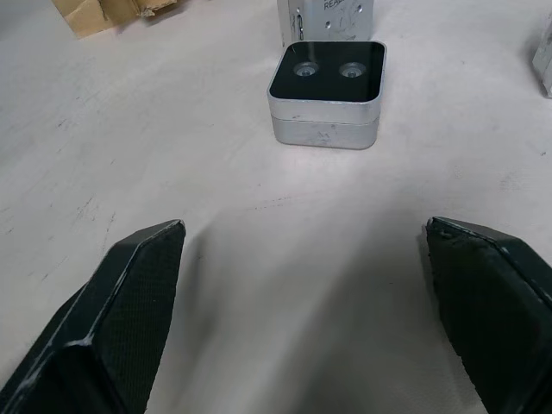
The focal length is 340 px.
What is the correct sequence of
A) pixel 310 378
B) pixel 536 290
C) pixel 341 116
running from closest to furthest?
pixel 536 290, pixel 310 378, pixel 341 116

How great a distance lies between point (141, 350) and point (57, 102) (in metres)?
0.173

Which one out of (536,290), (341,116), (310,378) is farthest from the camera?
(341,116)

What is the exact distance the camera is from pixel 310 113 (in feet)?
0.409

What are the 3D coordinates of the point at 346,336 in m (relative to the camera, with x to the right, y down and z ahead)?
(0.020, 0.036, 0.094)

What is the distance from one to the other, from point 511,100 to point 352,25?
0.075 meters

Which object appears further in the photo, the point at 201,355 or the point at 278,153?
the point at 278,153

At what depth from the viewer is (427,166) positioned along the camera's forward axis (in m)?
0.123

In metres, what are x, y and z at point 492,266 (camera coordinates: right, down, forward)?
(0.044, 0.012, 0.068)

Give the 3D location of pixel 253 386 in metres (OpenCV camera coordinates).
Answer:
(-0.005, 0.046, 0.088)

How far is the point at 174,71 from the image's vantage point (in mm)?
187

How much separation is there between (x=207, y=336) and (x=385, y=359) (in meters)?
0.049

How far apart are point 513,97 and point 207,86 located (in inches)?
5.36

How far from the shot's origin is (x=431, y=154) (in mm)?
126

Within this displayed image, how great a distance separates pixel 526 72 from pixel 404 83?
0.050m

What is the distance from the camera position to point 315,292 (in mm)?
101

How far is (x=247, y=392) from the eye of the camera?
0.087 m

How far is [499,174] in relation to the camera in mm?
117

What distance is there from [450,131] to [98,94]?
0.574 feet

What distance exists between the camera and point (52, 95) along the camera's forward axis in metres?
0.191

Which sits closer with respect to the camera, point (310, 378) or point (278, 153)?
point (310, 378)

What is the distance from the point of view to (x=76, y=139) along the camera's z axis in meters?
0.163

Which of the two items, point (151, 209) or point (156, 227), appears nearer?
point (156, 227)
